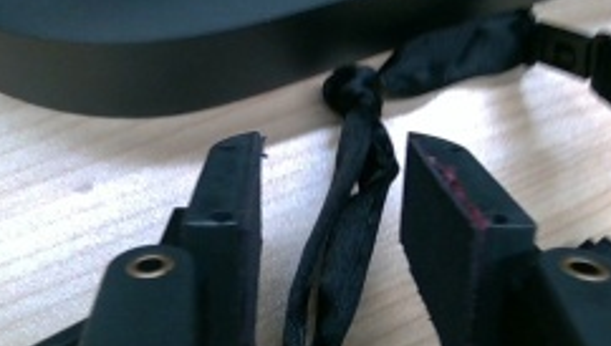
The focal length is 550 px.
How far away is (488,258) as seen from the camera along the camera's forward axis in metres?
0.074

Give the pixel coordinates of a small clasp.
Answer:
(564, 46)

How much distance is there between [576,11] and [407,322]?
0.348 ft

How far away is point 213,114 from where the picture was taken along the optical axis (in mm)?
135

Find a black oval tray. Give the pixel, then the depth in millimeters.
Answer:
[251,56], 121 millimeters

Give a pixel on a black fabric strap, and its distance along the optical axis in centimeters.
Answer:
(349,226), 10.8 centimeters

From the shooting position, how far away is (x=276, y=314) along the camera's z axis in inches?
4.59

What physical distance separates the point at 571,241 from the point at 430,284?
5.7cm

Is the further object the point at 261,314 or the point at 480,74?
the point at 480,74

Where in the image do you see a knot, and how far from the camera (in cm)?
(354, 87), 12.4 cm

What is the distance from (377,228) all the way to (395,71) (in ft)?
0.156

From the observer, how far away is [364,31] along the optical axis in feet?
0.430

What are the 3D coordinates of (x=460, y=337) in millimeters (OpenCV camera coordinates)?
(22, 23, 80)

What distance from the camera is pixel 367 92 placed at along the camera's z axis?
12.3cm

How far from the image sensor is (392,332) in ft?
0.384

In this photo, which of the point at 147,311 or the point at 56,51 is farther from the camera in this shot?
the point at 56,51

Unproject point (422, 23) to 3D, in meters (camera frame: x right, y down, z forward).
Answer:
(0.030, -0.038, 0.140)

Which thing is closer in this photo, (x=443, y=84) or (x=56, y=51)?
(x=56, y=51)

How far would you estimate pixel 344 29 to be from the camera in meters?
0.127

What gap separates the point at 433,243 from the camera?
88mm
